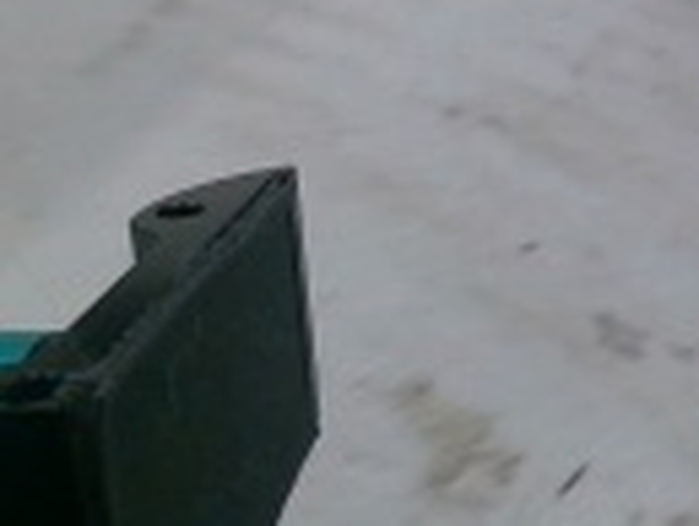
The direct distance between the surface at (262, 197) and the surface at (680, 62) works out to 13 cm.
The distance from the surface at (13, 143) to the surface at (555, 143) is 9 cm.
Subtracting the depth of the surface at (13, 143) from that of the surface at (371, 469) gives -4 cm.
